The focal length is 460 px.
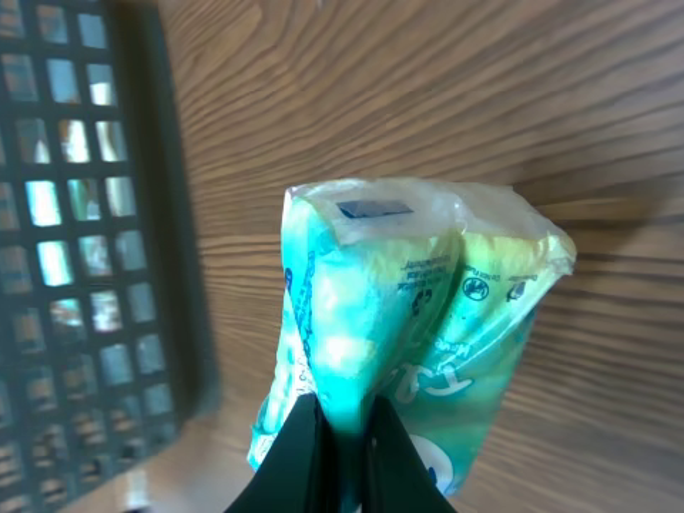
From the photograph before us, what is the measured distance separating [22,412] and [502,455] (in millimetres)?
261

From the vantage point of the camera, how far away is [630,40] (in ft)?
0.40

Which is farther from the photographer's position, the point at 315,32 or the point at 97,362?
the point at 97,362

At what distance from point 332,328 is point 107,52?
0.30 m

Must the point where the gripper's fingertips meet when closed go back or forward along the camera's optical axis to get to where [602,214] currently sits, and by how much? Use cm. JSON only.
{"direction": "forward", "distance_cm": 3.9}

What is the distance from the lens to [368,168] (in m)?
0.20

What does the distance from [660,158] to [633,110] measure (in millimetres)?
15

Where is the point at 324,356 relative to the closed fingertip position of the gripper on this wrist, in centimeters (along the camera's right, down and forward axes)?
(-0.2, -1.7, -1.6)

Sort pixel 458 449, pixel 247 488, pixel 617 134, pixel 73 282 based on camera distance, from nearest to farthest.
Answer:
pixel 247 488 < pixel 458 449 < pixel 617 134 < pixel 73 282

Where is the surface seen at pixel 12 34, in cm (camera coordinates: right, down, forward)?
(-18.9, -12.7, 26.3)

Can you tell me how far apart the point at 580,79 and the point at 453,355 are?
0.301 ft

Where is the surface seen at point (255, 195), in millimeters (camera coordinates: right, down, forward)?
(-52, -37, 281)

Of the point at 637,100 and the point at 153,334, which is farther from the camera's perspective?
the point at 153,334

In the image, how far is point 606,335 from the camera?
5.49 inches

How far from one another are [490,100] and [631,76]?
4.3cm

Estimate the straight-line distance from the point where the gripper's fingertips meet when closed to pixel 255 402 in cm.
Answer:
25.1

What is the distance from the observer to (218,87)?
0.29m

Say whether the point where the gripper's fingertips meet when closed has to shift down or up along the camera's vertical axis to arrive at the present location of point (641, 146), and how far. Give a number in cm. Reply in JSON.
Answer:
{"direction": "up", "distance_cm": 6.4}

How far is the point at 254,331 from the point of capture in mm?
312

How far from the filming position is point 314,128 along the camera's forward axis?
0.23m

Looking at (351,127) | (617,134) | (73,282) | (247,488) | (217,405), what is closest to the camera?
(247,488)

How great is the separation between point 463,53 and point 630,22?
52 millimetres

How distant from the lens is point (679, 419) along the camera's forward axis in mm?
128

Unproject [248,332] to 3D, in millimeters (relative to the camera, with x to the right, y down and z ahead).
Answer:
(-64, 52, 318)

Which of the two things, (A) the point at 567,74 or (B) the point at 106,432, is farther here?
(B) the point at 106,432

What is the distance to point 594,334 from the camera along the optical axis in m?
0.14

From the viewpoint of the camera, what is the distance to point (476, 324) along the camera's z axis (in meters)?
0.10
